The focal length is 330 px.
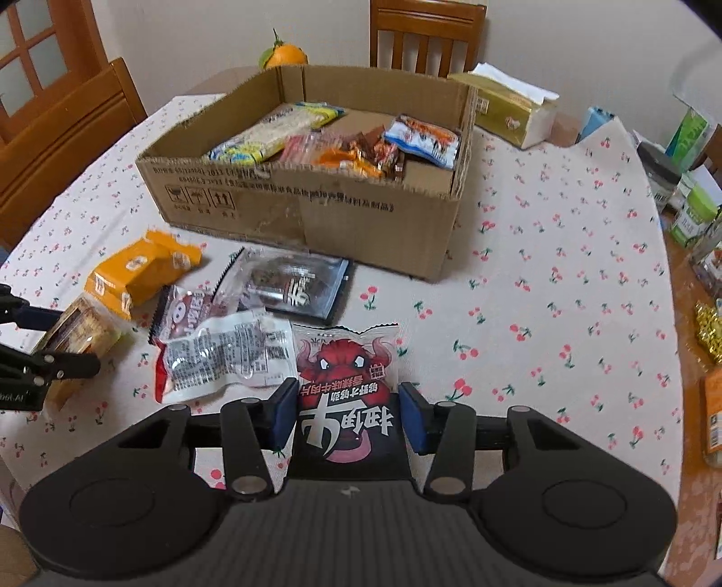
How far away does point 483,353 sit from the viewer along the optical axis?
0.20m

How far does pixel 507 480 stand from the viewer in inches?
2.13

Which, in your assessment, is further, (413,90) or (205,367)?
(413,90)

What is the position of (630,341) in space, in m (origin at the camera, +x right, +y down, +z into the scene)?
(0.230, 0.026, 0.202)

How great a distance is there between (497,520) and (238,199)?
0.774 ft

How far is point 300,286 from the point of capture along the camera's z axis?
0.22 metres

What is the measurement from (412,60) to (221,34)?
86.0 cm

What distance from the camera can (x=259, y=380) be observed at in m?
0.20

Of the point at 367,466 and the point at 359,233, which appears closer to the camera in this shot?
the point at 367,466

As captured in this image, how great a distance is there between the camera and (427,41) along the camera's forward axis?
2.748 feet

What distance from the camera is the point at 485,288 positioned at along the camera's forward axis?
0.23 meters

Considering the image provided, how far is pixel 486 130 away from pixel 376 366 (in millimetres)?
383

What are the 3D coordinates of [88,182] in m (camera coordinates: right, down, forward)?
(-0.380, -0.186, 0.353)

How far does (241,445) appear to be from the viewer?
7.1 centimetres

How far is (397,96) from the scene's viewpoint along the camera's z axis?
0.34m

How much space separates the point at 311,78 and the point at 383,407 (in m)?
0.40

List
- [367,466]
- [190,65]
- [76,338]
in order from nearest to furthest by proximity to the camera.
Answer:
[367,466], [76,338], [190,65]

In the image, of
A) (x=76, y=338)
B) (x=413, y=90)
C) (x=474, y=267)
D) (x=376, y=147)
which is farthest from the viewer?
(x=413, y=90)

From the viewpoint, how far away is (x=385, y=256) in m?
0.23

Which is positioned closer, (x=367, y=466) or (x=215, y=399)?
(x=367, y=466)

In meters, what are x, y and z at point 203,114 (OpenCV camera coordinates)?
(-0.143, -0.193, 0.268)

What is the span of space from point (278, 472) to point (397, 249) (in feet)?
0.51

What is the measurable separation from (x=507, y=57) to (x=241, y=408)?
1288mm
